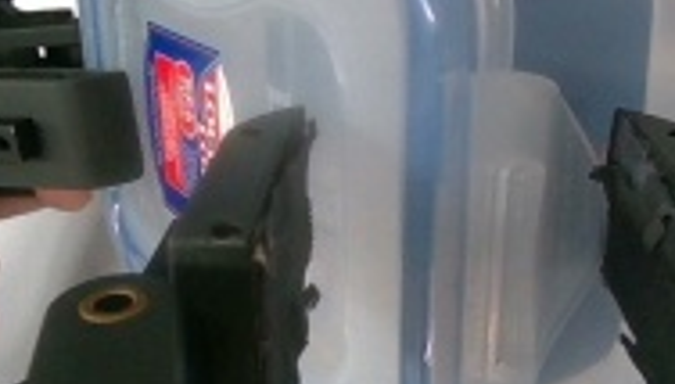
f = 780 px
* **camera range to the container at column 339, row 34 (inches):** 3.5
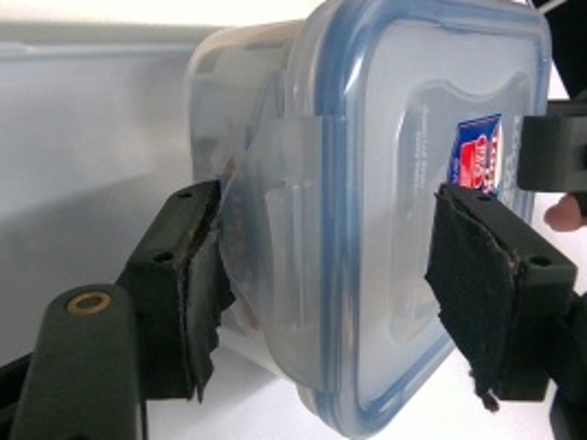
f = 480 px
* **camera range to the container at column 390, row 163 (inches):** 3.8
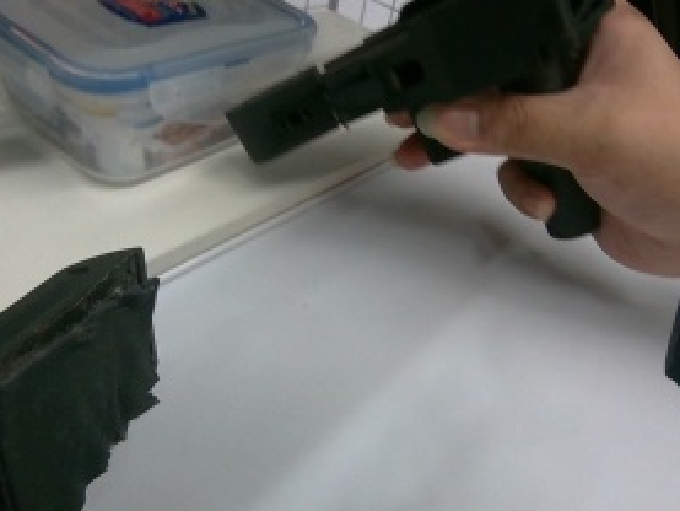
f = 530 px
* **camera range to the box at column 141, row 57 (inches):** 7.6
